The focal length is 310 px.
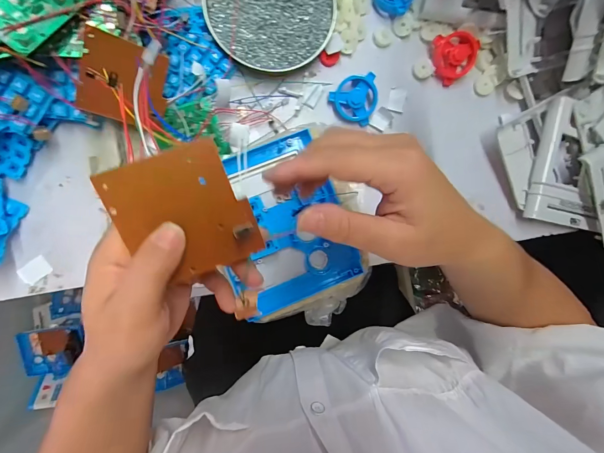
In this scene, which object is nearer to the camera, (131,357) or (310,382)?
(131,357)

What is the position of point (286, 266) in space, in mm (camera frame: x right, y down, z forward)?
(-16, 43, 333)

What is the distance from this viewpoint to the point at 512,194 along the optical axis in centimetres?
38.0

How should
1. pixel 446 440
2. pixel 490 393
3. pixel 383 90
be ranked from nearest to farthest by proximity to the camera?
pixel 446 440
pixel 490 393
pixel 383 90

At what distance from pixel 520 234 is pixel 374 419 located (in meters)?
0.30

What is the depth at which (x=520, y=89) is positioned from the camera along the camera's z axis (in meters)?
0.38

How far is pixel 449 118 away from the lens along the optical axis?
383 millimetres

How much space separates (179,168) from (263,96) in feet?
0.72

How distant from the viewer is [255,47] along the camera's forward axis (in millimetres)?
343

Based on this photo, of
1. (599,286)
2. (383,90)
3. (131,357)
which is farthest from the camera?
(599,286)

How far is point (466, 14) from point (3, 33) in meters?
0.45

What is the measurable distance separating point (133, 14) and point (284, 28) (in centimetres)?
15.0

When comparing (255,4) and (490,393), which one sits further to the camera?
(255,4)

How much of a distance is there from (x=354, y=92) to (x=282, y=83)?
0.273 ft

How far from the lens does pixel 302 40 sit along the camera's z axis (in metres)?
0.35

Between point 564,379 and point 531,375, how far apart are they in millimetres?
24

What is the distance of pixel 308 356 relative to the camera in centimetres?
30.3

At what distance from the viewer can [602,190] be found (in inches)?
14.20

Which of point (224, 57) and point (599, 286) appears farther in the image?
point (599, 286)

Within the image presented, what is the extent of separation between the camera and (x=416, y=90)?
1.227 ft

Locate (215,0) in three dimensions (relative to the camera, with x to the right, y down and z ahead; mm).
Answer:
(-93, -242, 333)

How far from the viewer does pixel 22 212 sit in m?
0.32

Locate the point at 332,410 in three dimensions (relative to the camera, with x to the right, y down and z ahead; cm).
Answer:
(2.4, 14.6, 24.7)
